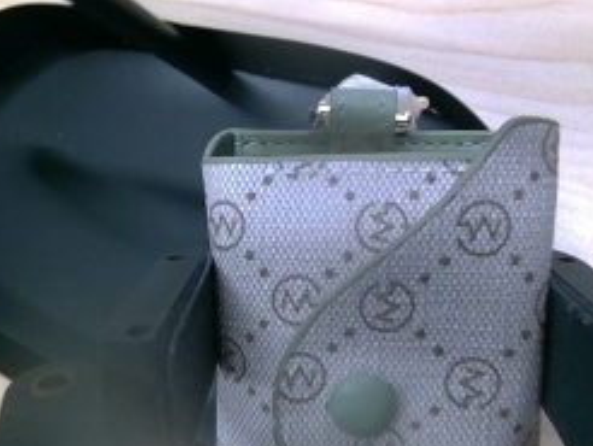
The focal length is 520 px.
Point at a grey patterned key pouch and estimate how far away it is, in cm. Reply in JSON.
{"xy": [379, 227], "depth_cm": 7.3}
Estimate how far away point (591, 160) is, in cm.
16.7
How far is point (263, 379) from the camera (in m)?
0.080
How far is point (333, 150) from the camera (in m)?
0.082
